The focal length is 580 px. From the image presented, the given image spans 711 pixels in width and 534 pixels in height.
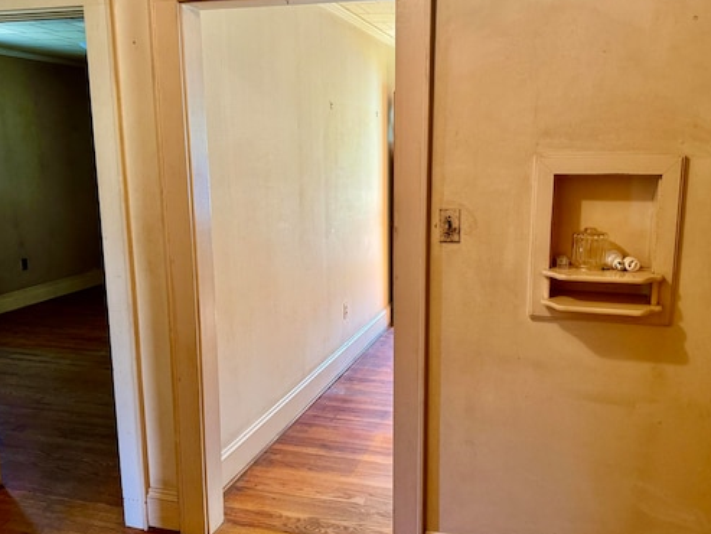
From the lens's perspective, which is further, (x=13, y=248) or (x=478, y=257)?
(x=13, y=248)

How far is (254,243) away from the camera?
2.95m

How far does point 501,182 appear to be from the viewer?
6.13 ft

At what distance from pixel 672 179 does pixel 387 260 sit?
3.90 m

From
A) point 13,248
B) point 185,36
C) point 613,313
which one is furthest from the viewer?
point 13,248

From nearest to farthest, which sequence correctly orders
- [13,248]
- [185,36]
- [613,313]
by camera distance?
[613,313]
[185,36]
[13,248]

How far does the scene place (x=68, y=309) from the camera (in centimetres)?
621

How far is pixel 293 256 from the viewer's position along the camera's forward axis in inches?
134

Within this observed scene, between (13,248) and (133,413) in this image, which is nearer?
(133,413)

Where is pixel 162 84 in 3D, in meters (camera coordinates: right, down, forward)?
(-0.68, -0.65, 2.11)

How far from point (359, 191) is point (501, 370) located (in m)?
2.86

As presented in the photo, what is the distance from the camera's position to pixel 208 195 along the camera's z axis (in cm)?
229

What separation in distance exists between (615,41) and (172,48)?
57.8 inches

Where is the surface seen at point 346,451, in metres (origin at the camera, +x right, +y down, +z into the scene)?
(-0.04, 0.99, 3.14)

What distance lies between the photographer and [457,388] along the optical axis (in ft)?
6.63

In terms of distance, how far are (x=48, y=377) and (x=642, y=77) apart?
4208 millimetres

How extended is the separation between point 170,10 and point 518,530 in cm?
218

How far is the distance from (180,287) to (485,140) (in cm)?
124

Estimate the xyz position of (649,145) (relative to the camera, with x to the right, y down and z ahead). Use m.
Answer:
(0.89, -0.37, 1.72)

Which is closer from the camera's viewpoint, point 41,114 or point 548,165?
point 548,165

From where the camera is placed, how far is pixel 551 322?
1892mm

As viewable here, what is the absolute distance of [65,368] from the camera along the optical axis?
4.44 meters

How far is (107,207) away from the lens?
2.26m
